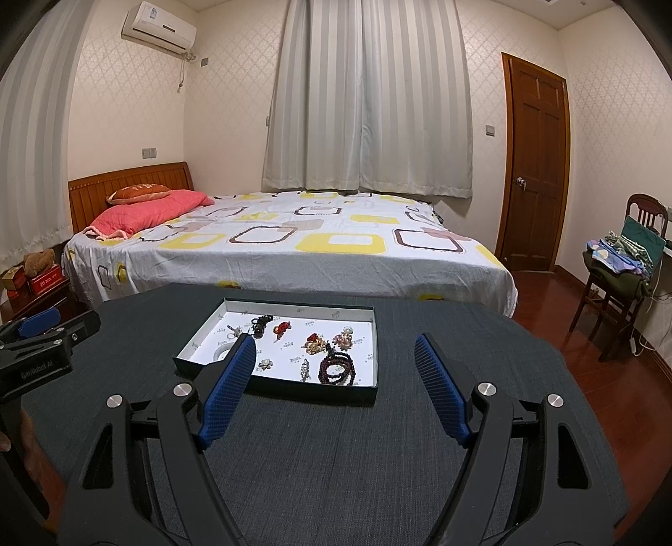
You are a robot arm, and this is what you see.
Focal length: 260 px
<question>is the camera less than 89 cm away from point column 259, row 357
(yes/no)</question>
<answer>yes</answer>
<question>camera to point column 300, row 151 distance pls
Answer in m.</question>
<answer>1.877 m</answer>
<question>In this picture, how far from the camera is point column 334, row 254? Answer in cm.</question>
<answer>67.9 cm</answer>
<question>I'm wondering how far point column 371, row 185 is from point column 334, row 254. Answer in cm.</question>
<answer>139.3 cm</answer>
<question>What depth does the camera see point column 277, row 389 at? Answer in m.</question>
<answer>0.334 m</answer>
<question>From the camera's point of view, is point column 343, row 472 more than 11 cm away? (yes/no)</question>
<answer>yes</answer>
